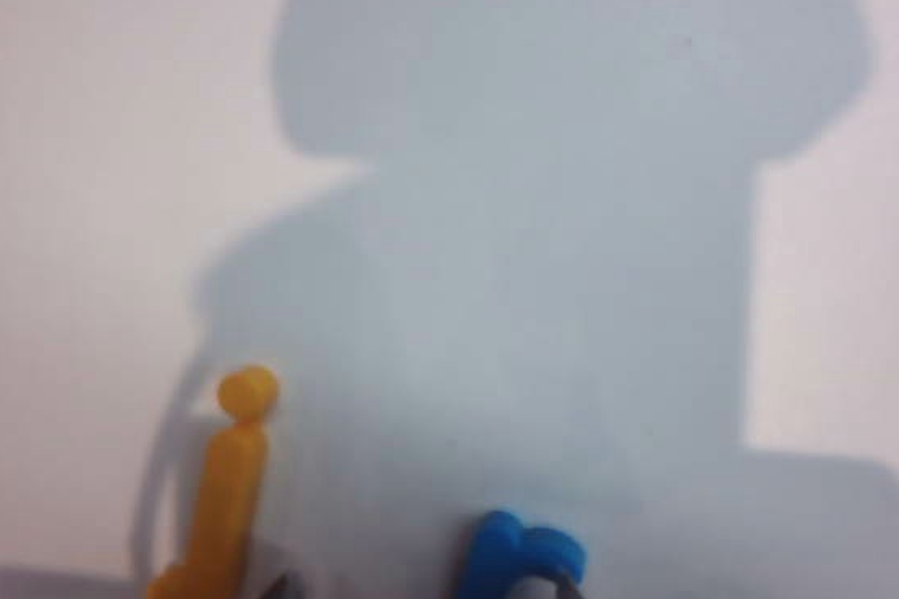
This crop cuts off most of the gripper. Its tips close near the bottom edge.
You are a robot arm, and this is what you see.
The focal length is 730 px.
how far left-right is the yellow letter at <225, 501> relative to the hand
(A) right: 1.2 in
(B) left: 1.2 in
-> B
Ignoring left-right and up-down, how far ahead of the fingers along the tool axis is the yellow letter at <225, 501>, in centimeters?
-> 1.5 cm
